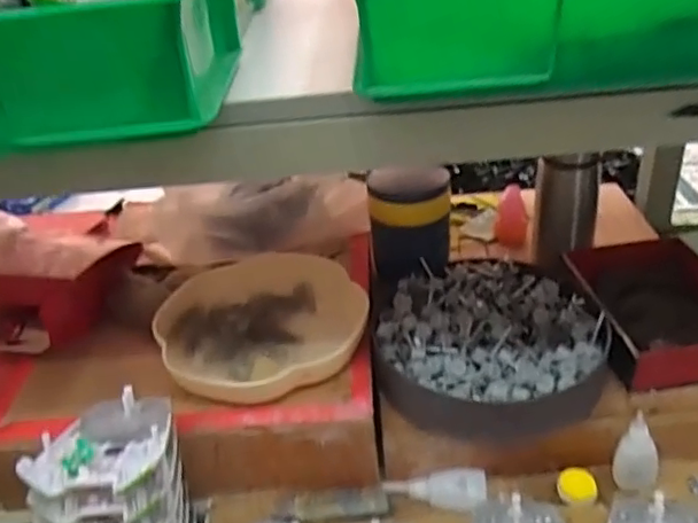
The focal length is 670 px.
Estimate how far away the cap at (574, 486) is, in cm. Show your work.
Edge pixels: (556, 487), (597, 487)
True span ≈ 3.6 cm
Apparent span = 597 − 556 = 41 px
Distance from the camera = focal length × true span / apparent span = 670 × 3.6 / 41 = 58.8 cm
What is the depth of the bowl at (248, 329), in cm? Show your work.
Edge pixels: (151, 322), (367, 322)
True span ≈ 21.0 cm
Apparent span = 367 − 151 = 216 px
Distance from the camera = focal length × true span / apparent span = 670 × 21.0 / 216 = 65.1 cm
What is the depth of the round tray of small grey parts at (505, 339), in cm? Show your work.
Edge pixels: (372, 346), (610, 346)
True span ≈ 22.4 cm
Apparent span = 610 − 372 = 238 px
Distance from the camera = focal length × true span / apparent span = 670 × 22.4 / 238 = 63.1 cm
